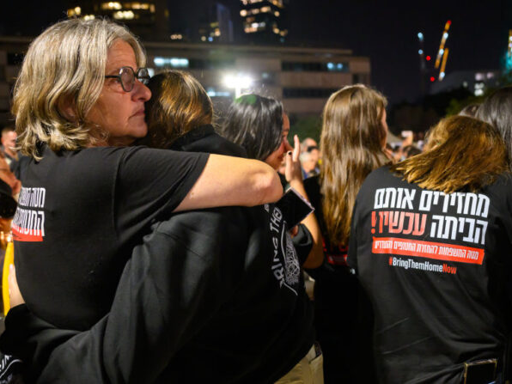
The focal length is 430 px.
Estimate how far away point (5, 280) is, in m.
2.09
